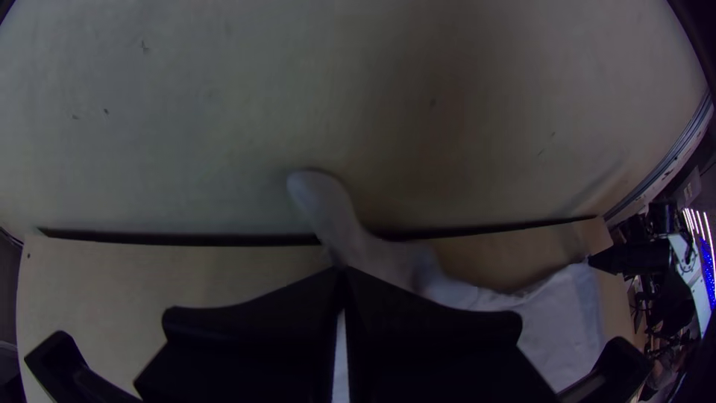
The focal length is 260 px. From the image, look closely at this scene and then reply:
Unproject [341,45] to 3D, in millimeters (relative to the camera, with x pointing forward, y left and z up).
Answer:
(102, 0, 73)

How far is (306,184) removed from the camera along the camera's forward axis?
0.563ft

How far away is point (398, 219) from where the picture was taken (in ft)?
0.824

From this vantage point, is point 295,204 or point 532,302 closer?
point 295,204

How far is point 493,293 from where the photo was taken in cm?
22.4

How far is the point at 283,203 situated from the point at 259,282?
73 millimetres

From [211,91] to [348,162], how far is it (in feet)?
0.323

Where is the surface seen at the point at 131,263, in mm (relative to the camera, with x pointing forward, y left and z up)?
(181, 201, -56)

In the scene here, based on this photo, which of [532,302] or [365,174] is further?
[532,302]

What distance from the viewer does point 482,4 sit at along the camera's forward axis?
0.082m

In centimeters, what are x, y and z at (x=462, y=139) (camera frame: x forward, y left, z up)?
(16.7, -8.7, 4.7)

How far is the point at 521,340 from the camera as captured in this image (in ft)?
0.741

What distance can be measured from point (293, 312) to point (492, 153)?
19.7cm

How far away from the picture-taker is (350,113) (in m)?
0.137

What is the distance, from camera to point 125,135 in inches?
4.43

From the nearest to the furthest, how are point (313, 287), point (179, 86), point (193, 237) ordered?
point (313, 287)
point (179, 86)
point (193, 237)

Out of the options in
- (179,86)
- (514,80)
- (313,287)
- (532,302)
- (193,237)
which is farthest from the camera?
(532,302)

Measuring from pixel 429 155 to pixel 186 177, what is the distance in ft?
0.570

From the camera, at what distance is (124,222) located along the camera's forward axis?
0.184 meters

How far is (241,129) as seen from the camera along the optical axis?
0.439 feet

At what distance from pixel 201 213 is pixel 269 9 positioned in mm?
168

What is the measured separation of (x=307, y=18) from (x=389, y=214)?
7.31 inches

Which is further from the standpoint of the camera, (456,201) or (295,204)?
(456,201)
